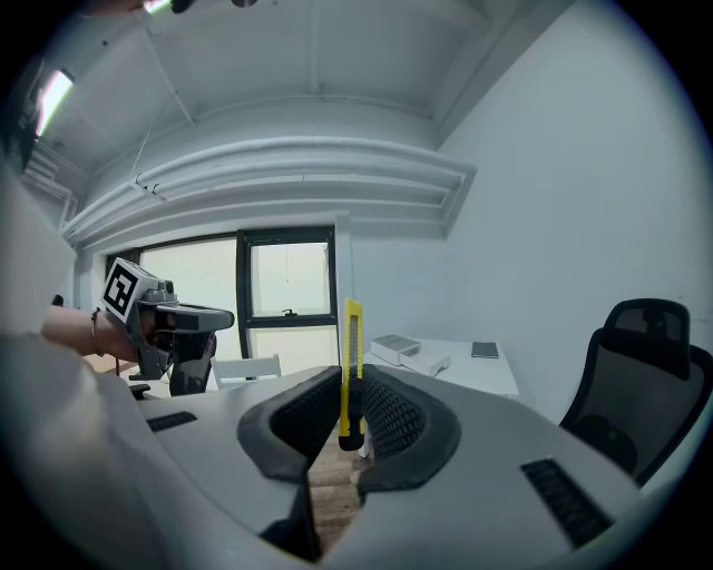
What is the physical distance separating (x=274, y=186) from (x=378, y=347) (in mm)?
1444

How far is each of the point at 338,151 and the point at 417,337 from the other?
1536mm

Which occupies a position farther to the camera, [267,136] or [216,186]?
[267,136]

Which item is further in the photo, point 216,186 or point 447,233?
point 447,233

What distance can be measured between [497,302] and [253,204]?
2011mm

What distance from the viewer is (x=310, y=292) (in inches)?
62.26

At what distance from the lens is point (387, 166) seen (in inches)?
41.82

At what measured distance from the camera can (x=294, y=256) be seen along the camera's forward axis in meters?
1.561

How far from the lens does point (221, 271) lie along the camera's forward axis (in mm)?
1398

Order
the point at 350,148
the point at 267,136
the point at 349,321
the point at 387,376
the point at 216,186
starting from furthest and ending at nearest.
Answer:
1. the point at 267,136
2. the point at 216,186
3. the point at 350,148
4. the point at 349,321
5. the point at 387,376

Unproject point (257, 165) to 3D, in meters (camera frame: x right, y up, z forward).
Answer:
(-0.661, 0.785, 0.904)

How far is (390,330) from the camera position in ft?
4.497

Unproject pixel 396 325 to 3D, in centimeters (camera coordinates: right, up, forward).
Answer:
(33.8, -37.2, 138.0)

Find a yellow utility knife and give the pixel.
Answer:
(350, 367)

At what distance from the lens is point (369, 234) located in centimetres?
138.9

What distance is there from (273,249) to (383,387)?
1705 millimetres

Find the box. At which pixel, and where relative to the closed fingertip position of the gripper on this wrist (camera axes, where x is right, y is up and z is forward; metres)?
(397, 346), offset (0.239, -0.315, 0.796)

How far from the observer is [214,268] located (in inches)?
54.56

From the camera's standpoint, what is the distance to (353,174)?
43.74 inches
